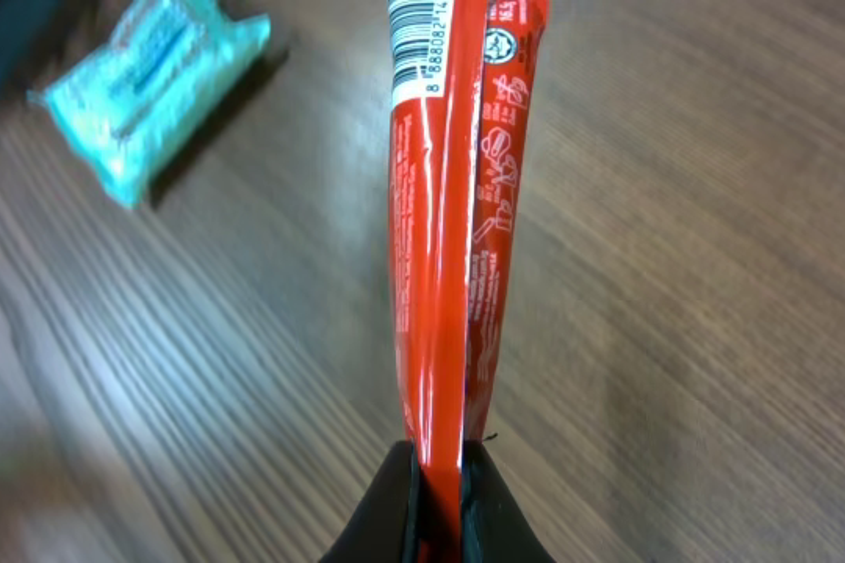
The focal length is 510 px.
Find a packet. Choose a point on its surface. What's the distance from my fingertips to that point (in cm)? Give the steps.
Where the fingertips would meet: pixel (440, 466), depth ≈ 9.5 cm
Packet: pixel (135, 99), depth ≈ 27.0 cm
Ahead = object depth − fingertip depth = 27.0 − 9.5 = 17.5 cm
Right of the fingertips ≈ -16.4 cm
Down from the fingertips ≈ -13.2 cm
Total distance = √(ahead² + right² + down²) = √(17.5² + (-16.4)² + (-13.2)²) = 27.4 cm
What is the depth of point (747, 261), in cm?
21.6
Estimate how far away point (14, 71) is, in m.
0.335
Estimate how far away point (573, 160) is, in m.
0.240
